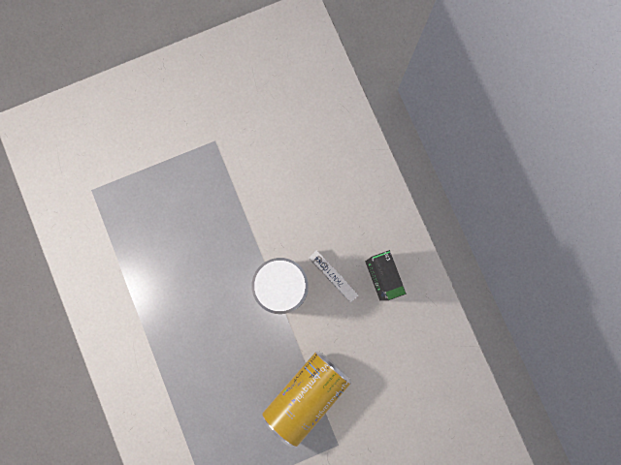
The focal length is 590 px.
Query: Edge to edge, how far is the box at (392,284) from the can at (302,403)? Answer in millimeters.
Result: 113
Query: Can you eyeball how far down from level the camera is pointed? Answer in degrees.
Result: 83
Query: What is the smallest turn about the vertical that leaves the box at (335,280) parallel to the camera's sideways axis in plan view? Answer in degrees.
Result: 47
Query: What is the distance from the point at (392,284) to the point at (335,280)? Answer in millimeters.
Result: 100
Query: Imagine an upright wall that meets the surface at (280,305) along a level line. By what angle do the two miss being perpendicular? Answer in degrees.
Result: 1
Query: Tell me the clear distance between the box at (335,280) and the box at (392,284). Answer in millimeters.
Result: 28
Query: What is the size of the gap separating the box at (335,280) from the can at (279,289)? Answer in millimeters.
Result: 20
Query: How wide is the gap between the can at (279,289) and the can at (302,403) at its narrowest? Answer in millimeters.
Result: 66
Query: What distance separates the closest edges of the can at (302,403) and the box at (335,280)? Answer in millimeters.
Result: 82
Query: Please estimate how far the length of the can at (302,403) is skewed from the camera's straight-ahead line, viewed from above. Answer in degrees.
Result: 39
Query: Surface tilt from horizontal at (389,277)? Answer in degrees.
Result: 0
